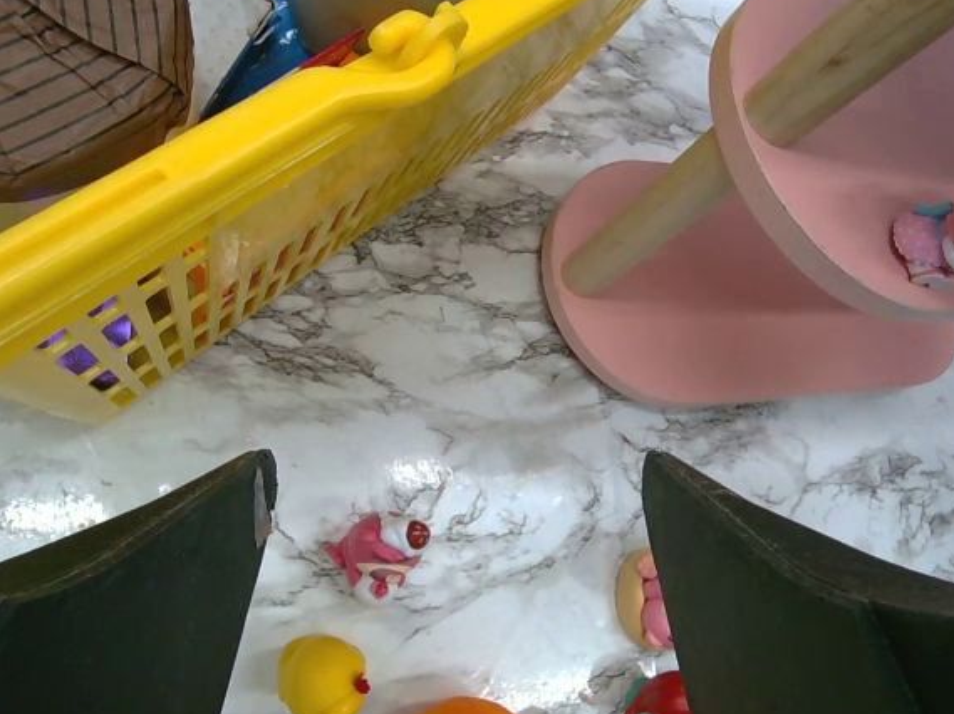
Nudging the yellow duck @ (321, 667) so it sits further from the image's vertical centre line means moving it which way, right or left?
Left
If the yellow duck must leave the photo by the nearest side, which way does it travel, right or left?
Left
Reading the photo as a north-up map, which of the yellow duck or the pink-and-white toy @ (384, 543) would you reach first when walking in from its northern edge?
The pink-and-white toy
